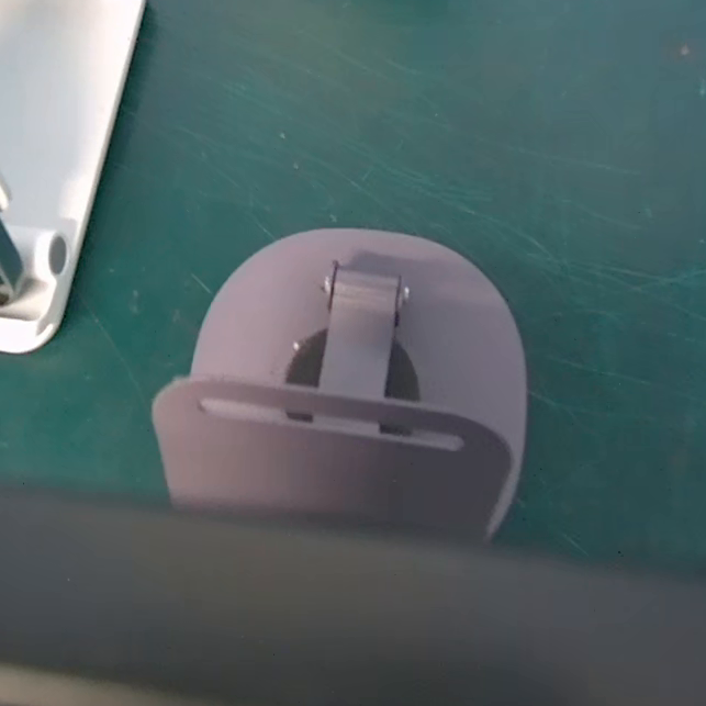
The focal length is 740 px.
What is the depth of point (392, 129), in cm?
20.2
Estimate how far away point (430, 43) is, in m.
0.21
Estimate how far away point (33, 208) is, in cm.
19.9
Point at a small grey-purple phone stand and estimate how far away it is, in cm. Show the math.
Position in the image: (461, 354)
Endpoints: (193, 357), (527, 398)
Size in the image = sqrt((527 - 193)^2 + (398 - 357)^2) = 337 px
Real size ≈ 8.4 cm
Distance = focal length * real size / size in the image = 740 * 8.4 / 337 = 18.4 cm
